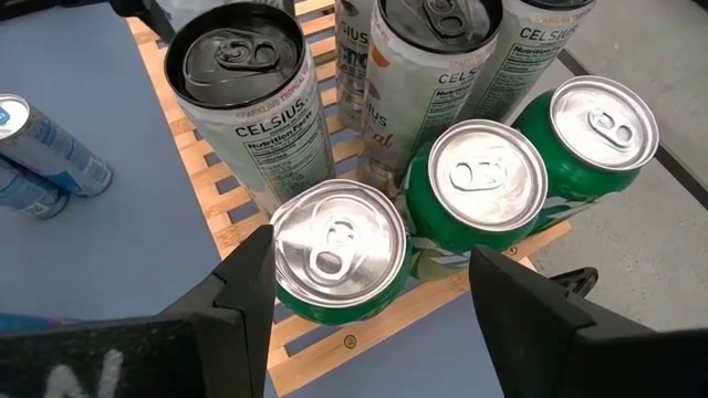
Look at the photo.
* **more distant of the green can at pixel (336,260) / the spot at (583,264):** spot at (583,264)
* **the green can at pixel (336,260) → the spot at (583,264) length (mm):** 1374
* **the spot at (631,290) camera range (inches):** 47.6
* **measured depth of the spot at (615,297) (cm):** 119.6
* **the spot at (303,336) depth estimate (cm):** 25.1
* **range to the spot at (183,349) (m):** 0.042
